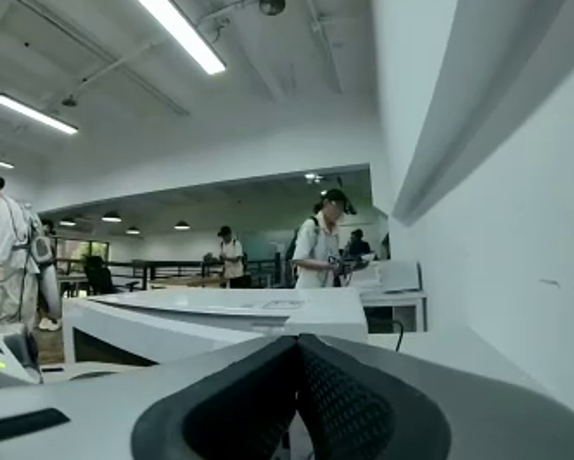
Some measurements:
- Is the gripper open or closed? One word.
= Closed
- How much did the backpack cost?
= Can't tell from the photo.
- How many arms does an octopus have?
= An octopus has eight arms.
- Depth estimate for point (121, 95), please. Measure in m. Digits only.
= 3.26
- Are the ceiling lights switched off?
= No, the ceiling lights are on.
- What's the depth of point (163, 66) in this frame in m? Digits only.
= 2.66
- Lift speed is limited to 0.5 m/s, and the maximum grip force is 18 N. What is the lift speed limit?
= The lift speed limit is 0.5 m/s.
